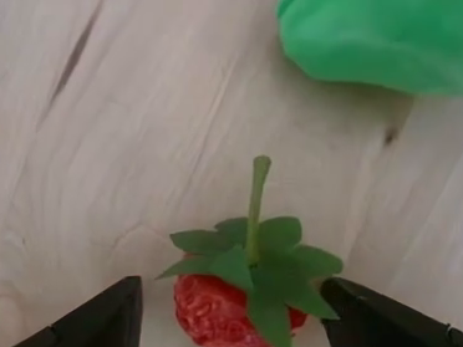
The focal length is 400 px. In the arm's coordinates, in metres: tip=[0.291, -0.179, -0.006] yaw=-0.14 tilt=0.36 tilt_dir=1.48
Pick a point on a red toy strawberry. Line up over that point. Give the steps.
Red toy strawberry: at (248, 270)
Where the gripper would land: (224, 293)
Error right in the image: about 0.004 m
Error up in the image: about 0.008 m
Image right, in the arm's axes = (cos(yaw), sin(yaw)) = (cos(-0.14), sin(-0.14)) = (0.990, -0.140)
Image up, in the arm's axes = (-sin(yaw), cos(yaw)) = (0.140, 0.990)
Move = error right * image right + error up * image up = 0.004 * (0.990, -0.140) + 0.008 * (0.140, 0.990) = (0.005, 0.007) m
New position = tip + move = (0.291, -0.179) + (0.005, 0.007) = (0.296, -0.172) m
Distance to move = sqrt(0.005^2 + 0.007^2) = 0.009 m
Lined up before the move (within 0.02 m)? 0.009 < 0.02, so yes
